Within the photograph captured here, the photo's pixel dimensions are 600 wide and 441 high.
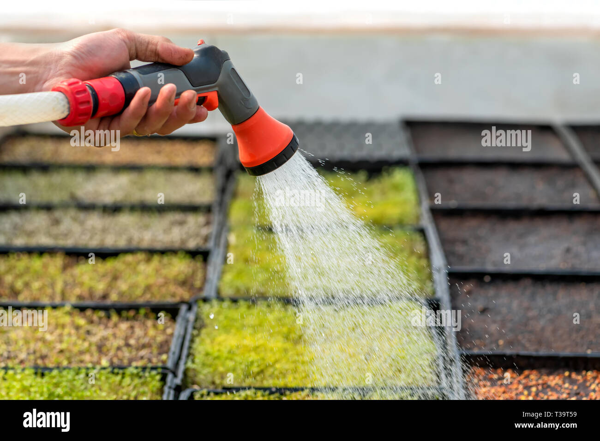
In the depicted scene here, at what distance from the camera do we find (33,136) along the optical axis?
3.94 metres

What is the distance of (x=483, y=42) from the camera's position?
385 centimetres

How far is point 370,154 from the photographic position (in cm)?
365

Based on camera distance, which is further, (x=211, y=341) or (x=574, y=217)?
(x=574, y=217)

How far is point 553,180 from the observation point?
136 inches

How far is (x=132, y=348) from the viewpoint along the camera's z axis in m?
2.33

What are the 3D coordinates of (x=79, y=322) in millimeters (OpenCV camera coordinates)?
(-931, 432, 2406)

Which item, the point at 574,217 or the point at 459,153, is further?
the point at 459,153

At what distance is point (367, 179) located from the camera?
3.56 metres

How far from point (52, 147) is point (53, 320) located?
1.78 m

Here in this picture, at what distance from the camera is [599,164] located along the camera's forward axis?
3.58 metres

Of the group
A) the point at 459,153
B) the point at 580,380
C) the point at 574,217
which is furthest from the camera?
the point at 459,153

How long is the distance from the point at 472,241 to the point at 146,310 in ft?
5.49

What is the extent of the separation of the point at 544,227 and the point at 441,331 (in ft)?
3.71

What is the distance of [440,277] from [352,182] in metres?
1.04

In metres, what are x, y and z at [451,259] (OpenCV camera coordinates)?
(0.76, 0.20, 2.85)

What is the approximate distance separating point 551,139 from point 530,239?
4.03 feet

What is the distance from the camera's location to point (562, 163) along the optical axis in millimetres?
3531

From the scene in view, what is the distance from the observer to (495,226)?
308 cm

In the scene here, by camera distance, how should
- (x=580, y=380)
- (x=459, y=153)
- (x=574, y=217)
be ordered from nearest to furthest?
1. (x=580, y=380)
2. (x=574, y=217)
3. (x=459, y=153)

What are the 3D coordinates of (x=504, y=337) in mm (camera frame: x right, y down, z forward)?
(844, 482, 2348)

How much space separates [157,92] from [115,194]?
196 centimetres
